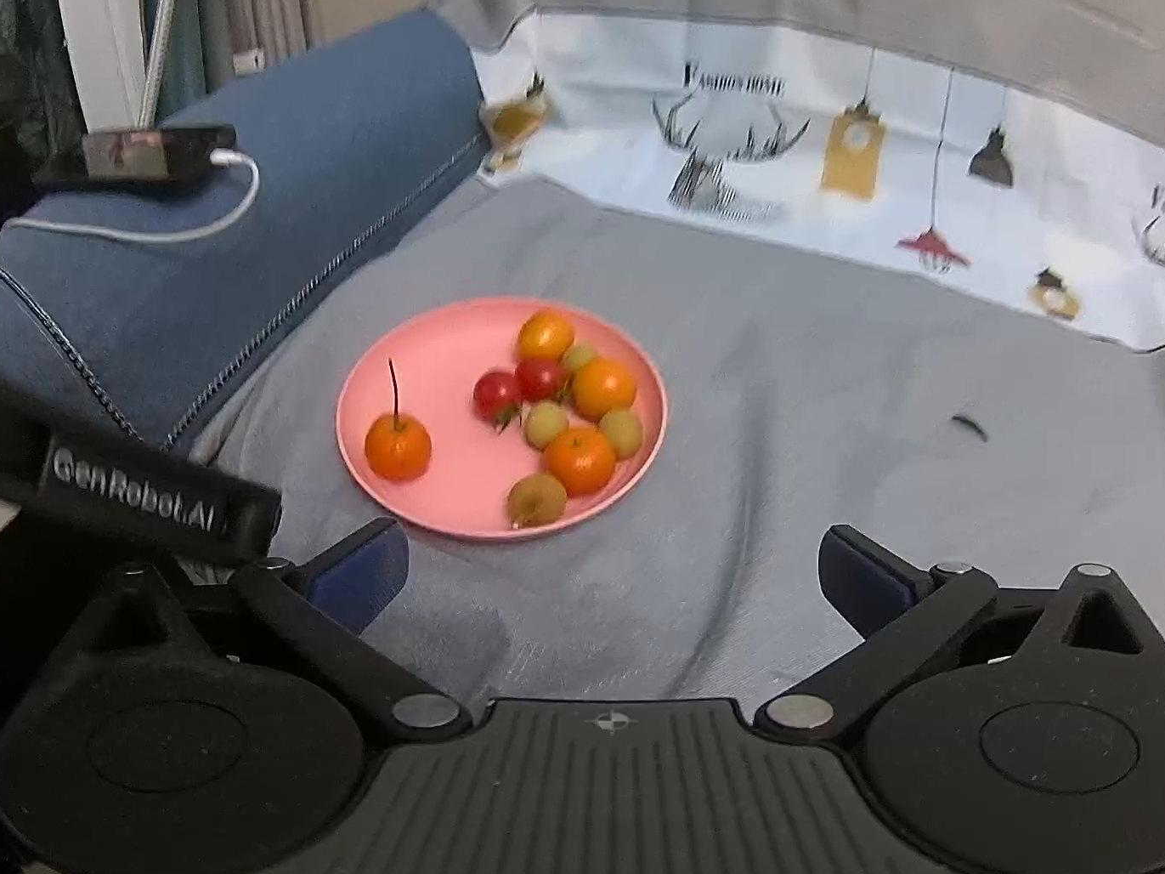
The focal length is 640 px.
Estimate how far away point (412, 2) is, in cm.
88.8
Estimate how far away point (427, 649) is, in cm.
27.5
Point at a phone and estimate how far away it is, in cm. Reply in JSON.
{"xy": [141, 151], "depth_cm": 31.6}
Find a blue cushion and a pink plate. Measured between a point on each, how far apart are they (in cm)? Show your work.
Blue cushion: pixel (281, 190), depth ≈ 38.4 cm
Pink plate: pixel (434, 351), depth ≈ 42.3 cm
Gap in the image plane ≈ 15.5 cm
Depth gap = 42.3 − 38.4 = 3.9 cm
Total distance = √(gap in the image plane² + depth gap²) = √(15.5² + 3.9²) = 16.0 cm
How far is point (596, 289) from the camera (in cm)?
50.5
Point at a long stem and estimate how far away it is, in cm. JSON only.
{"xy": [395, 390], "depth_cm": 38.9}
